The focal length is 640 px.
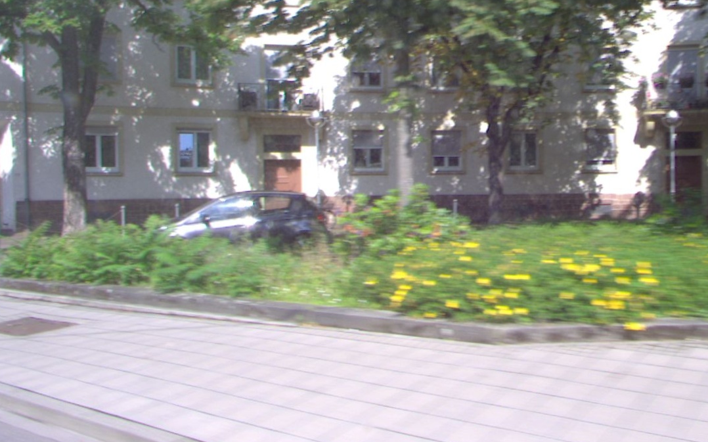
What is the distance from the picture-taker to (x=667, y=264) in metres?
5.83

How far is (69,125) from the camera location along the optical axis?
65.2 ft

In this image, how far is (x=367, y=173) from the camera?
81.3 feet

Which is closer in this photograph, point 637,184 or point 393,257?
point 393,257

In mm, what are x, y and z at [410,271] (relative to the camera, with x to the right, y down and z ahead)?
(589, 493, 6561)

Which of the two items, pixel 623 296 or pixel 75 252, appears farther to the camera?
pixel 75 252

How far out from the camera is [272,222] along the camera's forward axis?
1398 cm

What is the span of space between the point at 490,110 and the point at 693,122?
330 inches

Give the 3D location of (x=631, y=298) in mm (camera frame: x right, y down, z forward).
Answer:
(2374, 648, 5260)

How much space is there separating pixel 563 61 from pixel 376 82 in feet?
23.9

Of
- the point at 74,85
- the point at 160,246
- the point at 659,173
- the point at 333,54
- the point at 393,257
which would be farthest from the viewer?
the point at 659,173

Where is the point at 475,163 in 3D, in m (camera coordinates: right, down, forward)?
(4.72, -2.14, 24.63)

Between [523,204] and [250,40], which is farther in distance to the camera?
[523,204]

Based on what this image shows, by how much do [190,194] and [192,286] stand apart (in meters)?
16.0

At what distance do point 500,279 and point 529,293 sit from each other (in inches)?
12.1

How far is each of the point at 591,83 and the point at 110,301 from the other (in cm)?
2014

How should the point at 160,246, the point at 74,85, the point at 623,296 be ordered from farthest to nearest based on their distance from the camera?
the point at 74,85, the point at 160,246, the point at 623,296

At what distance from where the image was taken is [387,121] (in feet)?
81.2

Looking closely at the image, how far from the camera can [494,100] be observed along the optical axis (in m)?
20.9

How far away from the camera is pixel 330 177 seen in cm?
2522

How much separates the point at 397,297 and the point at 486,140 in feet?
63.0

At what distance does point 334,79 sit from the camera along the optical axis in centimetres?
2465

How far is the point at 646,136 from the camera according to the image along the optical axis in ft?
75.7
